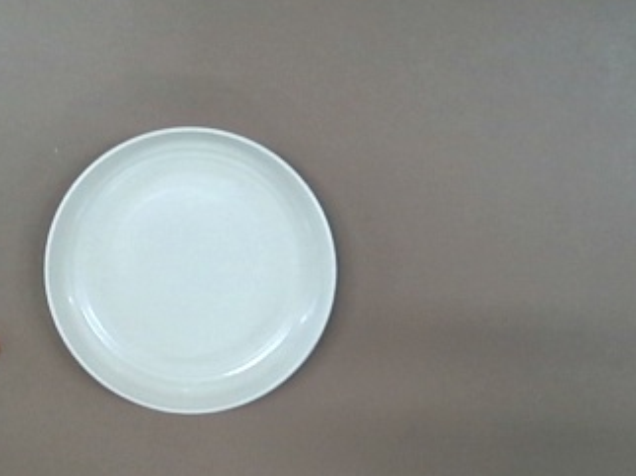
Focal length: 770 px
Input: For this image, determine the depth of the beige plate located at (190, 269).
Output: 54.1 cm
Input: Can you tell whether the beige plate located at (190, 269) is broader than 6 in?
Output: yes
